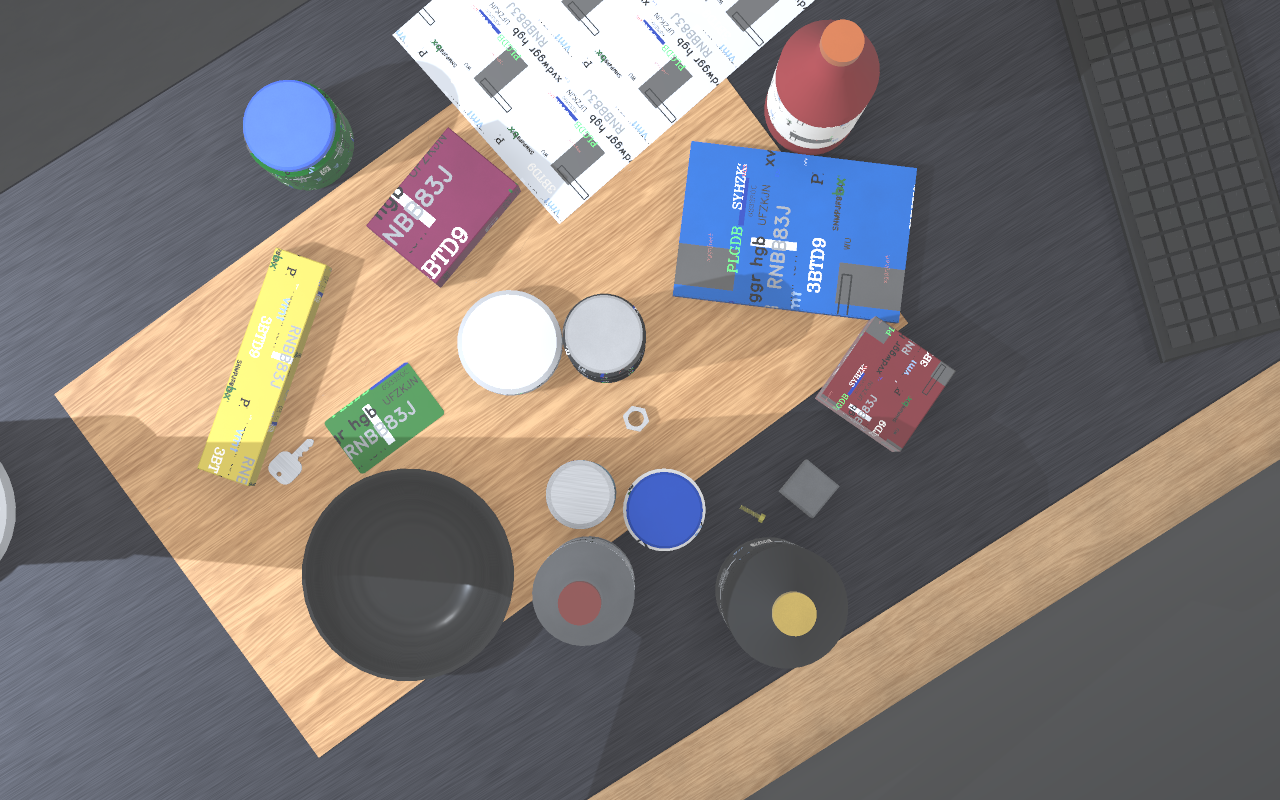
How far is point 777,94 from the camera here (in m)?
1.732

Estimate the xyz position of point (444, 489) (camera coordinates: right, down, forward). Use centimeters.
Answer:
(-15.9, 7.3, 184.0)

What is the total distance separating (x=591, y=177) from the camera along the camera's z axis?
6.152 ft

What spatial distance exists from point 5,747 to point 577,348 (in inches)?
23.25

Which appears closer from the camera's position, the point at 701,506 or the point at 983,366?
the point at 701,506

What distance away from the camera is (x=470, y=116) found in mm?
1876

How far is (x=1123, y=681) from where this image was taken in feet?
6.631

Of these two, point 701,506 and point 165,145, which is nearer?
point 701,506

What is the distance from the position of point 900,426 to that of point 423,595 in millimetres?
414

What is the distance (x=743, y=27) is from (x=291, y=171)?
0.396 m

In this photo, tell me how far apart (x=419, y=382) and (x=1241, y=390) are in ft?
3.897

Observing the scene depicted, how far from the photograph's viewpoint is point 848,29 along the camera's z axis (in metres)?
1.578

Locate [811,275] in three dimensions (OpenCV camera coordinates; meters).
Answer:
(0.141, -0.102, 1.859)

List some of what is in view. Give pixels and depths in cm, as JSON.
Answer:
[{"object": "box", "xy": [444, 207], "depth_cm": 182.9}]

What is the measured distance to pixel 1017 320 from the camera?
1874 mm

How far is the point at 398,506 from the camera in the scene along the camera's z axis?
1857 millimetres

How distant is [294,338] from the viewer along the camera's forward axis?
183.5 centimetres
